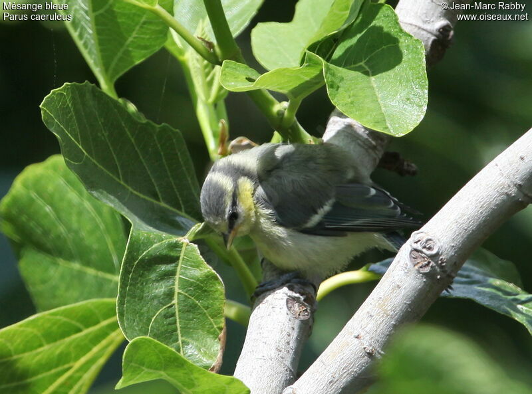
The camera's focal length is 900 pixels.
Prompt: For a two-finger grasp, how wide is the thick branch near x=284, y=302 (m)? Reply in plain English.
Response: Side to side, the width of the thick branch near x=284, y=302 is about 0.018 m.

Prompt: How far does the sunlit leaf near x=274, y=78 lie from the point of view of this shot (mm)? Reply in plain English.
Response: The depth of the sunlit leaf near x=274, y=78 is 313 mm.

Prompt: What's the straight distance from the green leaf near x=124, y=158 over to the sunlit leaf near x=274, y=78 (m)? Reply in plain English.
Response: The distance from the green leaf near x=124, y=158 to the sunlit leaf near x=274, y=78 is 0.083 m.

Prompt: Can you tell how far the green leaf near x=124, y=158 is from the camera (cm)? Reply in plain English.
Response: The z-distance from the camera to the green leaf near x=124, y=158 is 36.3 cm.

